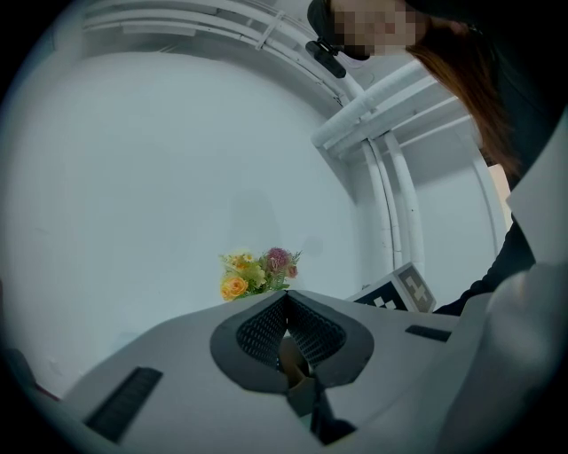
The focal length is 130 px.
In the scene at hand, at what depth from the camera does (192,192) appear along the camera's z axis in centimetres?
47.9

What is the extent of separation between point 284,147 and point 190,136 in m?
0.555

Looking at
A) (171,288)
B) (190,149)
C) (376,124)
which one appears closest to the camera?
(171,288)

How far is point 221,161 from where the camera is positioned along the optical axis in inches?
22.29

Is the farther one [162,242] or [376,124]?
[376,124]

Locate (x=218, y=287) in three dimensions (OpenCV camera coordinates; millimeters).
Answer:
(-262, 242, 475)

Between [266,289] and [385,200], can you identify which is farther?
[385,200]

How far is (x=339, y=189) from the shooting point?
106.7 centimetres

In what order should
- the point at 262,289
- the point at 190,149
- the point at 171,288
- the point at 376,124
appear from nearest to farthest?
the point at 262,289
the point at 171,288
the point at 190,149
the point at 376,124

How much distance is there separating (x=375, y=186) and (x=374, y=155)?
0.262 m

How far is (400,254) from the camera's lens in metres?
0.666

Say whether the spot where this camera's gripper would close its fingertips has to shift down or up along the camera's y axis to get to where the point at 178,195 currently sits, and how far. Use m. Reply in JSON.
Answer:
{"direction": "up", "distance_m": 0.180}

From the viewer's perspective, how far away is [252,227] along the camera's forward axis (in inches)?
23.72

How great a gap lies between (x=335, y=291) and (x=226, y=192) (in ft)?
2.961

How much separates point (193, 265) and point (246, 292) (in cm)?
28.7

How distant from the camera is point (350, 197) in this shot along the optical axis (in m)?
1.147

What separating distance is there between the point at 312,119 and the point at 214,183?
1.182 metres

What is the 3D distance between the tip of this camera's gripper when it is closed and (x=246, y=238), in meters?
0.499

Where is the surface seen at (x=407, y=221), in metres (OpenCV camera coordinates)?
(0.735, -0.035, 0.634)

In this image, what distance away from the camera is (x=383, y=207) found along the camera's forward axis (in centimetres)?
77.1

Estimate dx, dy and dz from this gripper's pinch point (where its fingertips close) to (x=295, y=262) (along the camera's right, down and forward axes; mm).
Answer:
(25, 57, 300)

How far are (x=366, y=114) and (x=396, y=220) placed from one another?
2.745 ft

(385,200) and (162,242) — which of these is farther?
(385,200)

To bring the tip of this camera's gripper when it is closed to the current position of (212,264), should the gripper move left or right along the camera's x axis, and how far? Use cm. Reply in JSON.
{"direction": "left", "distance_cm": 29.2}

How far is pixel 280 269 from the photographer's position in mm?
368

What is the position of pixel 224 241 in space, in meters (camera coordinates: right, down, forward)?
(-0.246, 0.061, 0.524)

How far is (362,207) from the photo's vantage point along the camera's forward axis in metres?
1.145
